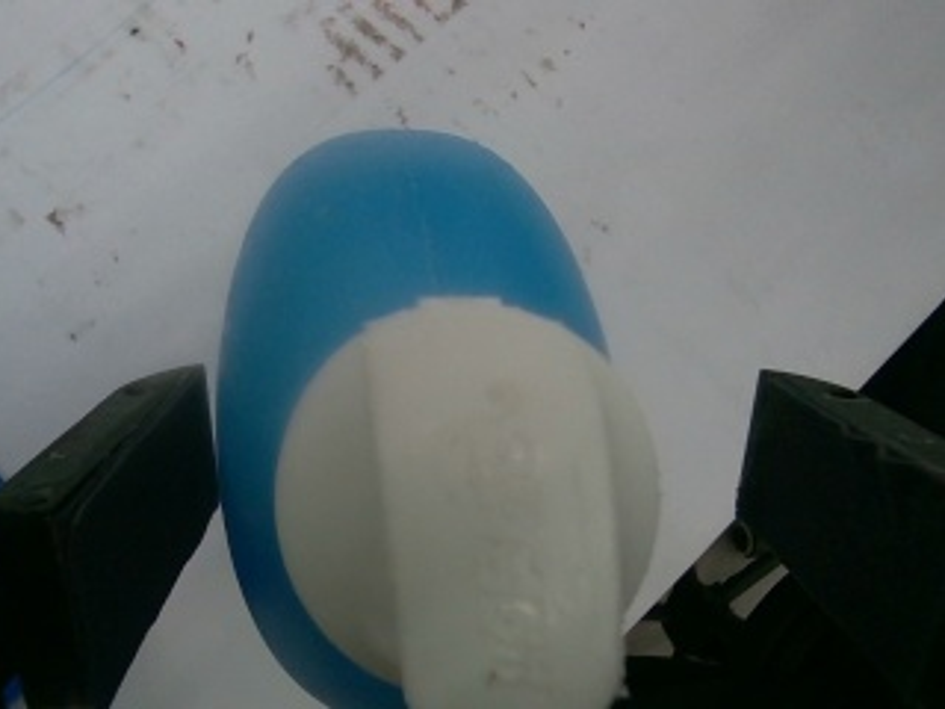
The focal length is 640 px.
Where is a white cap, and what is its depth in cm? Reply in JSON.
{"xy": [468, 483], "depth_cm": 4.5}
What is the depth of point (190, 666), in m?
0.229
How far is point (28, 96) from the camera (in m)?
0.230
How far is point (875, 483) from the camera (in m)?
0.070
